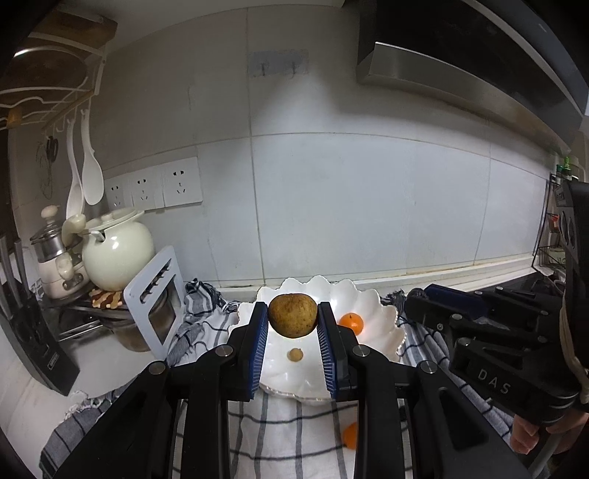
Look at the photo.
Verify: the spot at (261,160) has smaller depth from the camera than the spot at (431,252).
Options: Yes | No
Yes

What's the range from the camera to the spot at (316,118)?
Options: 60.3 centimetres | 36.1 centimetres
36.1 centimetres

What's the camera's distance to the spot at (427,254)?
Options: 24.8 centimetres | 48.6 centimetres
48.6 centimetres

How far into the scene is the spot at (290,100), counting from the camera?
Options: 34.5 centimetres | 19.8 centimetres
34.5 centimetres

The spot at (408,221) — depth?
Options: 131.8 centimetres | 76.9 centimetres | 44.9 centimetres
44.9 centimetres

